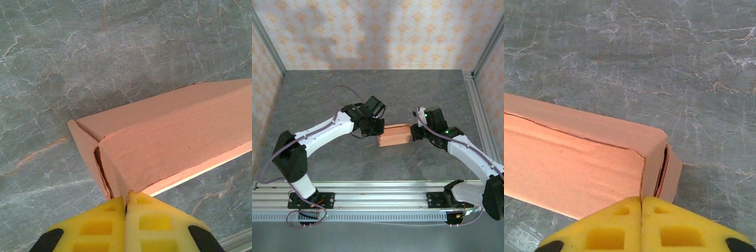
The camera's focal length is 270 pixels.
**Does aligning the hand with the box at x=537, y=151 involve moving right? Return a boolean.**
false

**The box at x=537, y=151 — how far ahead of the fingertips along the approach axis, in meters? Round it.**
The fingertips would come level with the box at x=537, y=151 after a forward move of 0.03 m.

